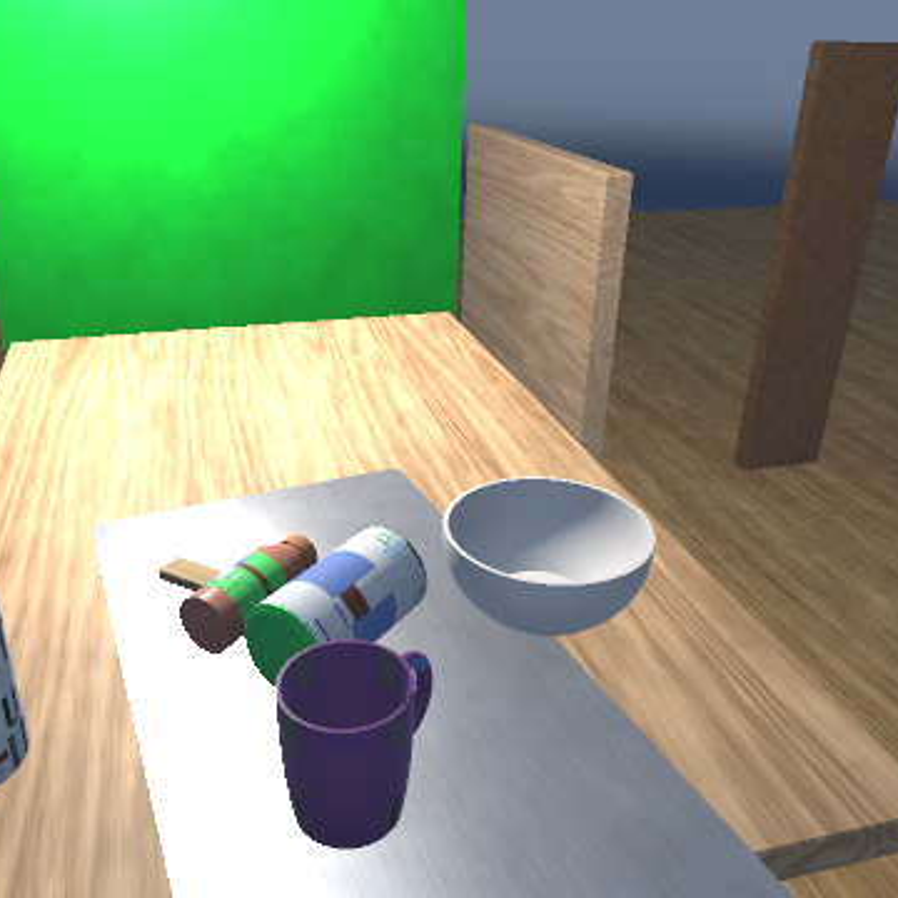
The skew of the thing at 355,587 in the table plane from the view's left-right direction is 58 deg.
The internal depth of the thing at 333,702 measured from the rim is 83 millimeters.
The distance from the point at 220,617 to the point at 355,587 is 92 millimeters.
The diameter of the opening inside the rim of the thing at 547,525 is 141 millimeters.
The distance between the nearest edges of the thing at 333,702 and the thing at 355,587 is 39 millimeters.
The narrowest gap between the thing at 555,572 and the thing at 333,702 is 89 millimeters.
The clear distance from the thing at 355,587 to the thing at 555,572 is 17 millimeters.
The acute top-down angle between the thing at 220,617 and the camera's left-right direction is 61 deg.
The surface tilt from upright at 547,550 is 44 deg.
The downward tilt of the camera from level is 26 deg.
